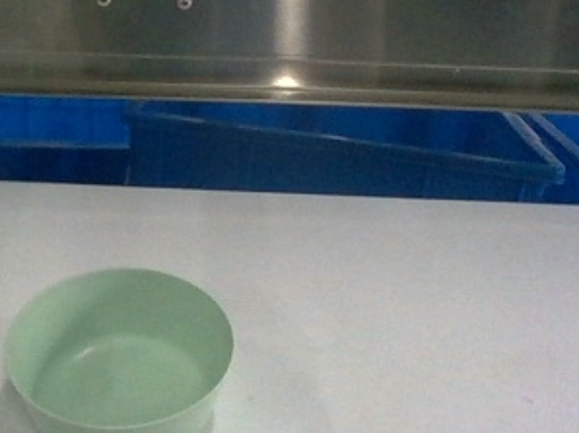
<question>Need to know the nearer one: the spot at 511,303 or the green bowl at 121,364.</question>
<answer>The green bowl at 121,364</answer>
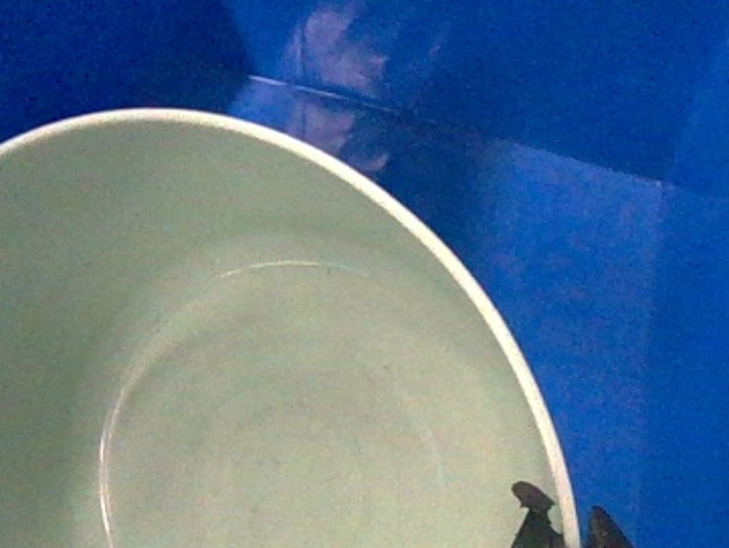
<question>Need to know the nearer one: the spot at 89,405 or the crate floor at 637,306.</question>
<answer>The spot at 89,405</answer>
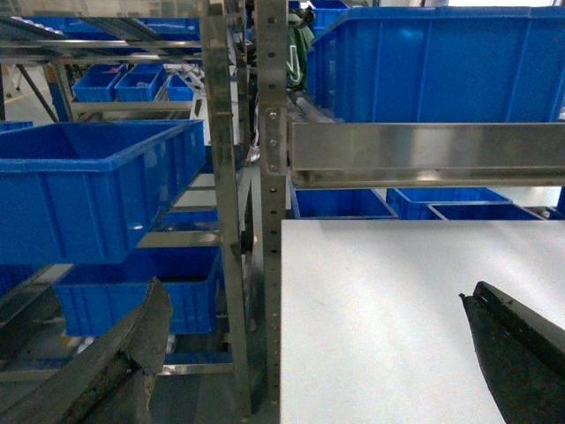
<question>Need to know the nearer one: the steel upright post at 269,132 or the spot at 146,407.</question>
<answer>The spot at 146,407</answer>
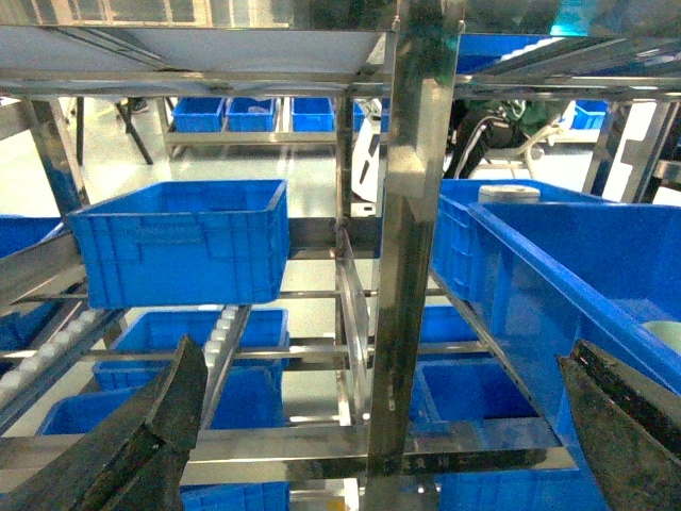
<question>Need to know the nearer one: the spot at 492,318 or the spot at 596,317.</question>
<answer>The spot at 596,317</answer>
